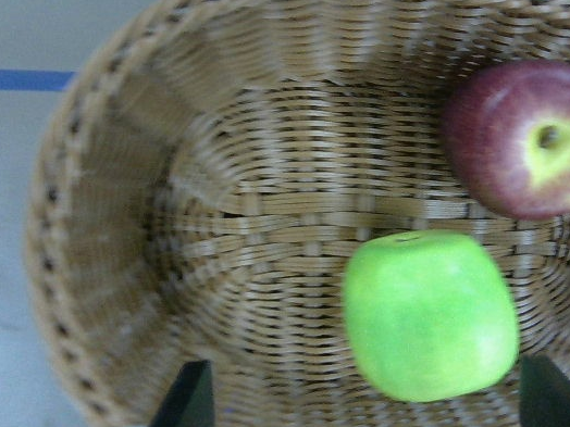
Prompt: Move the end effector until it points at the wicker basket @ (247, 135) — how far in each direction, sideways and vertical?
A) left by 53 millimeters, up by 76 millimeters
B) right by 53 millimeters, down by 76 millimeters
C) right by 53 millimeters, up by 76 millimeters
D) left by 53 millimeters, down by 76 millimeters
Response: A) left by 53 millimeters, up by 76 millimeters

Prompt: The green apple @ (430, 311), relative to the gripper: left side or right side?
A) right
B) left
Response: A) right

Prompt: How far ahead of your fingertips is the red apple @ (532, 126), counting only the way the gripper faces?
A) 73 millimeters
B) 50 millimeters
Response: A) 73 millimeters

Prompt: For alignment with the red apple @ (532, 126), what lateral step should the arm take?
A) left by 81 millimeters
B) right by 81 millimeters
Response: B) right by 81 millimeters

Prompt: find the forward offset of the green apple @ (430, 311) from the fingertips along the gripper's pointing direction
A) 7 millimeters
B) 14 millimeters
C) 56 millimeters
D) 28 millimeters
Response: C) 56 millimeters

